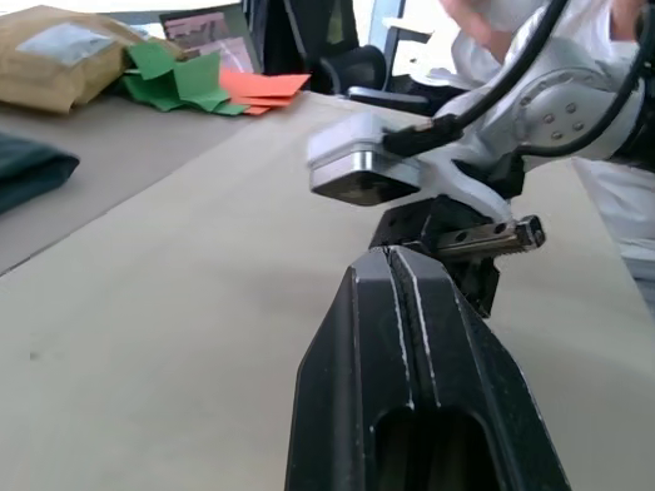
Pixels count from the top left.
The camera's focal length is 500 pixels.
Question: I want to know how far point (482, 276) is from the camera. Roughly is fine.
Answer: 24 centimeters.

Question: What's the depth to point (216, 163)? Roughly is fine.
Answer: 51 centimeters.

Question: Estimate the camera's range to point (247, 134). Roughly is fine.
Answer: 60 centimeters.

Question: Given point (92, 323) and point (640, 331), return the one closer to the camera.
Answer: Point (92, 323).

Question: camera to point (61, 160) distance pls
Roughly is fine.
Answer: 41 centimeters.

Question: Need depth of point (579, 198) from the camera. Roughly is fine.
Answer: 64 centimeters.

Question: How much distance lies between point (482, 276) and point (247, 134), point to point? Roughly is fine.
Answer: 42 centimeters.

